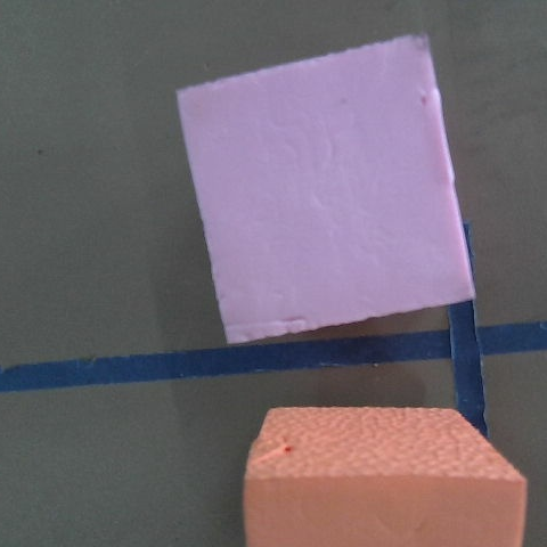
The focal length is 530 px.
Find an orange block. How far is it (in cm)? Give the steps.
Location: (381, 479)
Opposite edges: (245, 476), (523, 476)
Apparent span = 523 − 245 = 278 px
True span ≈ 5.8 cm
Depth = focal length × true span ÷ apparent span = 530 × 5.8 ÷ 278 = 11.1 cm
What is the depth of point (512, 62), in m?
0.177
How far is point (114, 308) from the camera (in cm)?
19.0
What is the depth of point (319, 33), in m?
0.181
